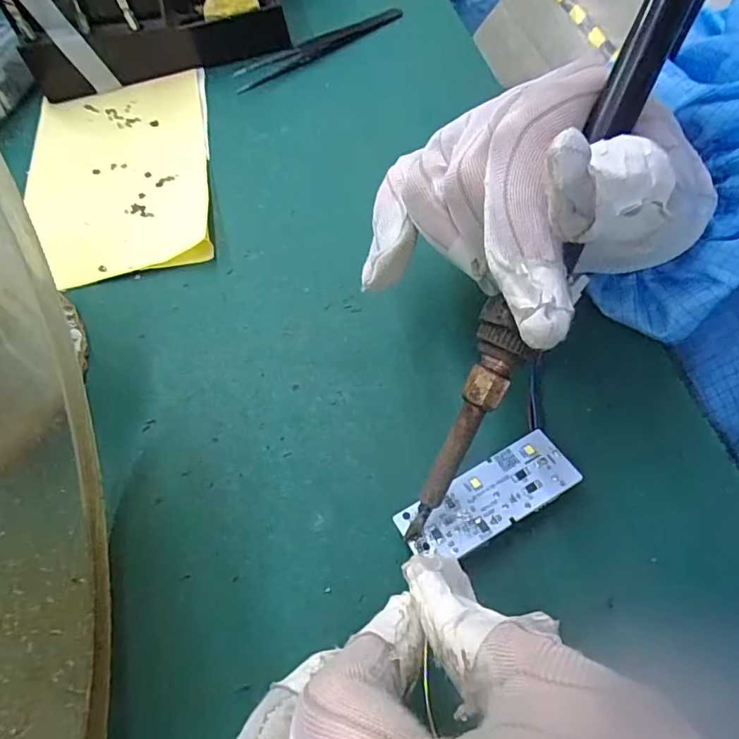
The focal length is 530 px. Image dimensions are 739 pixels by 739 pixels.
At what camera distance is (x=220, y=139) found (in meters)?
0.32

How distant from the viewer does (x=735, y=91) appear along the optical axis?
0.623 feet

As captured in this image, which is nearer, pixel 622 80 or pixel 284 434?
pixel 622 80

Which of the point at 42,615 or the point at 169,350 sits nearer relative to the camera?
the point at 42,615

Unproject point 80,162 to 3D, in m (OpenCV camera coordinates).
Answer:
(-0.167, -0.119, 0.306)

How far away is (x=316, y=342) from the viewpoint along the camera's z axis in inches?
9.34

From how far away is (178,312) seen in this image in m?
0.25

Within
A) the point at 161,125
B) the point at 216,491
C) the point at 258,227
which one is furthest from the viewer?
the point at 161,125

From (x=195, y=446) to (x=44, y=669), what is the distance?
0.289ft

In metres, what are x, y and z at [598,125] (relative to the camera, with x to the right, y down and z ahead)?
(0.066, -0.070, 0.154)

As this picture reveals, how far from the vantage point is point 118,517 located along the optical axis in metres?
0.20

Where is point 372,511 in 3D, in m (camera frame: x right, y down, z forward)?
(0.001, 0.053, 0.197)

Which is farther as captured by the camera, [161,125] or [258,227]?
[161,125]

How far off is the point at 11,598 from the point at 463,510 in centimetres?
14.5

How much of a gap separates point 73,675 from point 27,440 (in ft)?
0.33

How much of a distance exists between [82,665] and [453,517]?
12.4cm

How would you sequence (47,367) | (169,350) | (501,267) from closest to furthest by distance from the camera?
(501,267), (47,367), (169,350)

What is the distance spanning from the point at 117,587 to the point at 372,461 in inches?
4.03

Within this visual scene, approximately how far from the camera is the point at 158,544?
0.649 ft

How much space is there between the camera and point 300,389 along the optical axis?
22.6 centimetres

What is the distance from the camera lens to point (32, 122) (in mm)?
359

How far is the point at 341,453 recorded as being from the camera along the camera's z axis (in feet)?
0.69

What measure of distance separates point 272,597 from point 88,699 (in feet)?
0.20
